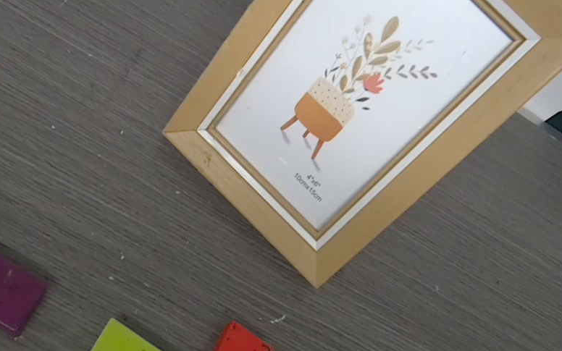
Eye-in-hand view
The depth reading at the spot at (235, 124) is 31 cm.
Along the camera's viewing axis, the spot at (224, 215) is 33 cm out.
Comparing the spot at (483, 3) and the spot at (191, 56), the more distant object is the spot at (191, 56).
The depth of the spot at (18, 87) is 30 cm.
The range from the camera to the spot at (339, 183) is 31 cm.
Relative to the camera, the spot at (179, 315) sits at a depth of 28 cm.
